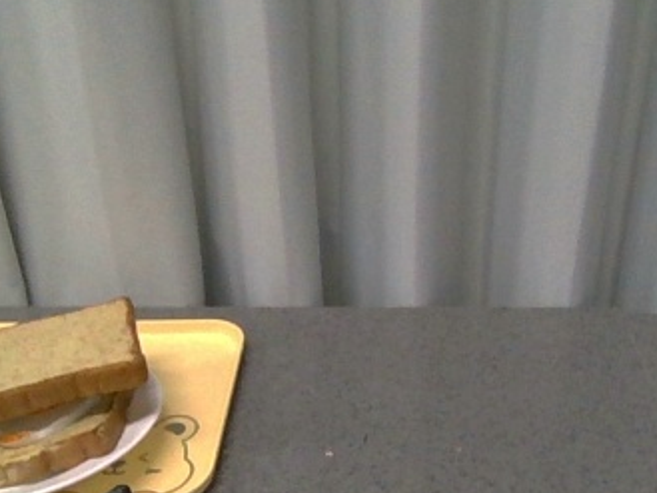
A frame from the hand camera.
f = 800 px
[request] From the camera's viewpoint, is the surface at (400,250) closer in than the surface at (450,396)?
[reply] No.
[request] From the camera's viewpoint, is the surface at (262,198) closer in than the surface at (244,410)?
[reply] No.
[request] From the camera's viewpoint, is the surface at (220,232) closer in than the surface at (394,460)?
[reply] No.
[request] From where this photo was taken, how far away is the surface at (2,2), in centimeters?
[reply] 65.2 centimeters or so.
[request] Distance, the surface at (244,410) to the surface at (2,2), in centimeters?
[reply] Estimated: 36.7 centimeters.
